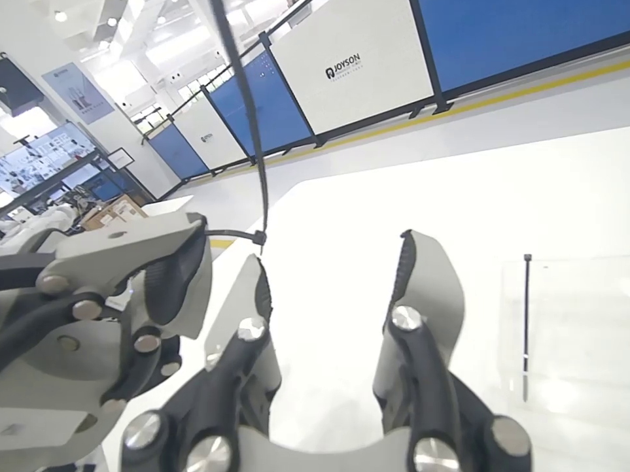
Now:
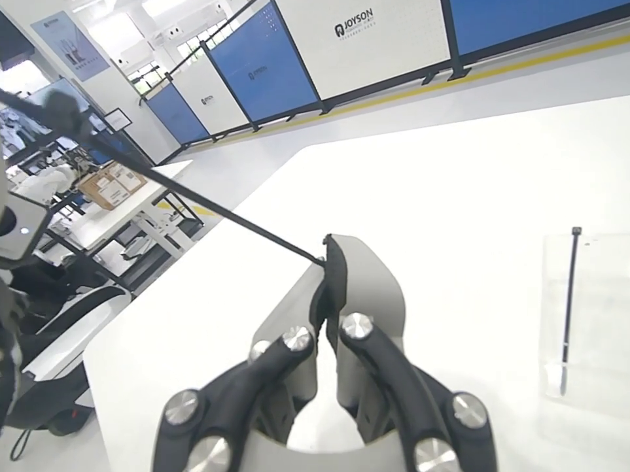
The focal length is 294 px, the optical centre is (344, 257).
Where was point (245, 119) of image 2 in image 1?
[242, 155]
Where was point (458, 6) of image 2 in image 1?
[438, 49]
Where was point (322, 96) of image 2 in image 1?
[315, 131]
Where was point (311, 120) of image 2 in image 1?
[305, 153]
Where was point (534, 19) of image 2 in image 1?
[508, 58]
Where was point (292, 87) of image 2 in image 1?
[286, 124]
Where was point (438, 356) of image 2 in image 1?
hidden
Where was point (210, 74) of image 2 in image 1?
[209, 115]
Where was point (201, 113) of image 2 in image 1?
[200, 150]
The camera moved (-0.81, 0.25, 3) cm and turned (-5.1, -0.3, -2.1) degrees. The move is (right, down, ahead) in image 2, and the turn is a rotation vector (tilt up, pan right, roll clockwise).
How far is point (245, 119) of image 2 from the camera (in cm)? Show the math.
Match in image 1: (242, 155)
Lens distortion: small
Without the rotation = (242, 155) rotated by (5.1, 0.3, 2.1) degrees = (244, 121)
Disparity in y = 121 - 119 = 2 px, too small to triangulate
Estimated depth ~ 338.7 cm
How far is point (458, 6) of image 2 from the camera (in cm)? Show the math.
Match in image 1: (438, 49)
Lens distortion: small
Without the rotation = (438, 49) rotated by (5.1, 0.3, 2.1) degrees = (455, 11)
Disparity in y = 11 - 6 = 5 px, too small to triangulate
Estimated depth ~ 177.6 cm
